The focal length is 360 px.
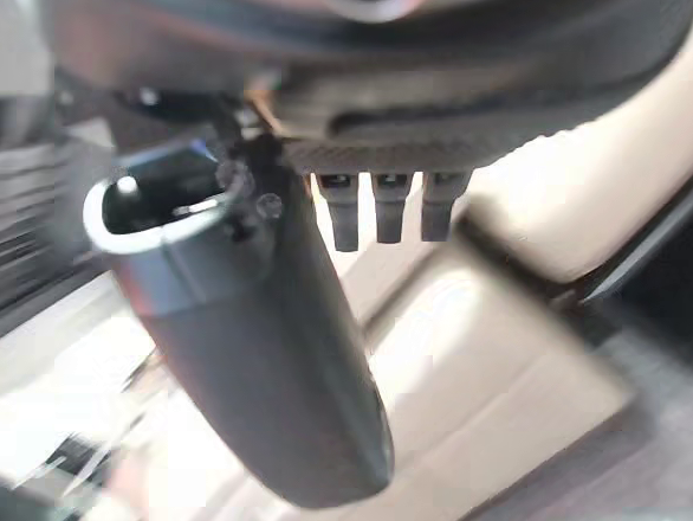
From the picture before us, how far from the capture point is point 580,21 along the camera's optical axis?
0.141 feet

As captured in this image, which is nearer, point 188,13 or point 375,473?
point 188,13

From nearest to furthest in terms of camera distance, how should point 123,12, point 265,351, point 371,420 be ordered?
point 123,12 < point 265,351 < point 371,420

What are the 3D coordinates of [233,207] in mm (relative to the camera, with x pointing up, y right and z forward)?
(8, -17, 54)

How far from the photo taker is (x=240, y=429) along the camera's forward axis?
0.235 ft

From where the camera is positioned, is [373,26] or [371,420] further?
[371,420]

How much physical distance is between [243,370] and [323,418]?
23mm

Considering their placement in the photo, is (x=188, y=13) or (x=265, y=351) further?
(x=265, y=351)

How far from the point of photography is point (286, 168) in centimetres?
6.2

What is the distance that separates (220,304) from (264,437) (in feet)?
0.111

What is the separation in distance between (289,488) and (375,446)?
2.3 cm

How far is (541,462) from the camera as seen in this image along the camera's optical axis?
483 mm

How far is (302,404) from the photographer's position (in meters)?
0.071

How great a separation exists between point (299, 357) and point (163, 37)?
52 millimetres

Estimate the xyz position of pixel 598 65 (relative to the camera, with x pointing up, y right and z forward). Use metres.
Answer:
(0.027, 0.035, 0.049)

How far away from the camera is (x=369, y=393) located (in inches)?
3.44

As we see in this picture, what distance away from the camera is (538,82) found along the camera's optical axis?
0.164ft

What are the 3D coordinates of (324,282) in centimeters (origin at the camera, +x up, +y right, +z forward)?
(-0.4, -0.4, 7.1)

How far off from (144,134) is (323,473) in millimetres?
78

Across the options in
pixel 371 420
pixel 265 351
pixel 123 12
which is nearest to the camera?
pixel 123 12

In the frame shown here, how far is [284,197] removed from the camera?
0.061 meters

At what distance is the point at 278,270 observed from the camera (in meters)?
0.060

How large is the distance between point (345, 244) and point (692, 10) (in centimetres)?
11.2
